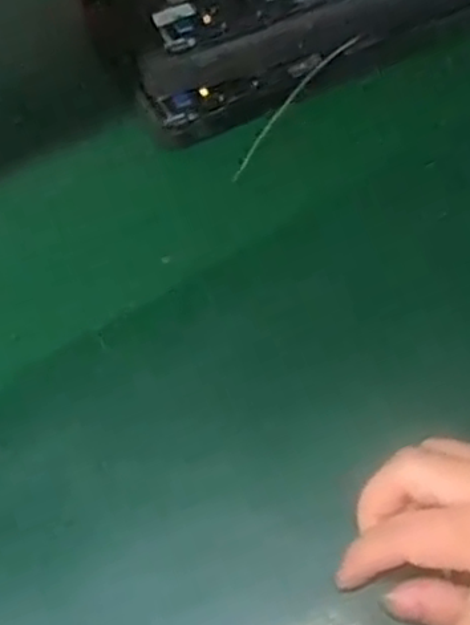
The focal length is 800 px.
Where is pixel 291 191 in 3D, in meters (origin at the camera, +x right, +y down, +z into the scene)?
(0.042, -0.091, 0.598)

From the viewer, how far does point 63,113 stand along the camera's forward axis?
61.7cm

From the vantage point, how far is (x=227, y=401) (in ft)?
2.238

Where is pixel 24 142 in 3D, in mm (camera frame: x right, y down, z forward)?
(-165, -134, 617)

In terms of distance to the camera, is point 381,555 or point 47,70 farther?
point 47,70

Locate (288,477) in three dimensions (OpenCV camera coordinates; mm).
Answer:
(45, 140, 696)

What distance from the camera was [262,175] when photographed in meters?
0.597

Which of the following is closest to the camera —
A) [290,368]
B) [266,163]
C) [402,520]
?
[402,520]

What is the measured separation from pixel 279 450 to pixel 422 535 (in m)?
0.379

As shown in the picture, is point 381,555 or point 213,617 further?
point 213,617

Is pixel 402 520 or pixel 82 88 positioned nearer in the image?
pixel 402 520

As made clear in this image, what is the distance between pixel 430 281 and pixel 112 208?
0.263 m

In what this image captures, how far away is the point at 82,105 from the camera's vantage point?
24.32 inches

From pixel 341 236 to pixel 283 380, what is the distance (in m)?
0.136

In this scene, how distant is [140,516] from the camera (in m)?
0.704

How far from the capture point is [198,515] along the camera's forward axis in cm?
69.8

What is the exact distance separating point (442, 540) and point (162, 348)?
1.256 feet

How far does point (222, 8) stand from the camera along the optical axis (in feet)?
1.482

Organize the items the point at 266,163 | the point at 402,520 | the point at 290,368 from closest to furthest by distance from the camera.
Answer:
the point at 402,520
the point at 266,163
the point at 290,368

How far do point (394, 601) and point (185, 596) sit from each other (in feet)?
1.299

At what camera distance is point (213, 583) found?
0.700 metres

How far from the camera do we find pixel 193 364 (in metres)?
0.673

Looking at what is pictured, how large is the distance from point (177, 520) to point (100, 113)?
34.9 centimetres
